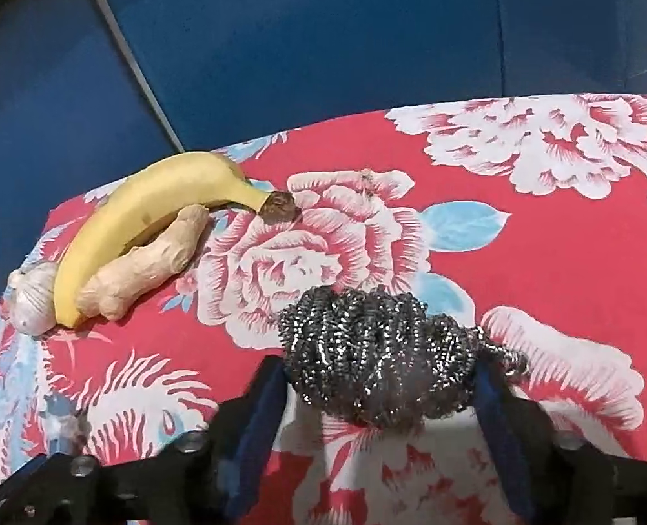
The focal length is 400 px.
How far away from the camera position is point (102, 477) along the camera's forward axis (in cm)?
7.1

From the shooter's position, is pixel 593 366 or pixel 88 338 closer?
pixel 593 366

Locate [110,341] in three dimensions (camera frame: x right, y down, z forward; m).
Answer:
(-0.121, 0.043, 0.196)

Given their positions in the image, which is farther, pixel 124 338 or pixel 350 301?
pixel 124 338

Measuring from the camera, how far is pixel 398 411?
0.109 metres

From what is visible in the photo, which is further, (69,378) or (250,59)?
(250,59)

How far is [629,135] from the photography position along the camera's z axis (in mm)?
169

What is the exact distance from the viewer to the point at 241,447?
82 mm

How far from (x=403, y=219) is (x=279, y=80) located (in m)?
0.321

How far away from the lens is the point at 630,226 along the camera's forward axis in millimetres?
135

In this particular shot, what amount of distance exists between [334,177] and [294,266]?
0.205 ft

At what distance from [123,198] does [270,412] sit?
18.0cm

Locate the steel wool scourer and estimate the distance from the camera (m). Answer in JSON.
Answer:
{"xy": [377, 358], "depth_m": 0.109}

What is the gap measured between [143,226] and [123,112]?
0.238 meters

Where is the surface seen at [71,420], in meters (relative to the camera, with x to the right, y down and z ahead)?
(-0.128, 0.076, 0.157)

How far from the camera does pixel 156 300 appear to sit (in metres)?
0.202

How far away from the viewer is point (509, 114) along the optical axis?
0.208m

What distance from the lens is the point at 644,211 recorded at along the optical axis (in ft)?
0.450
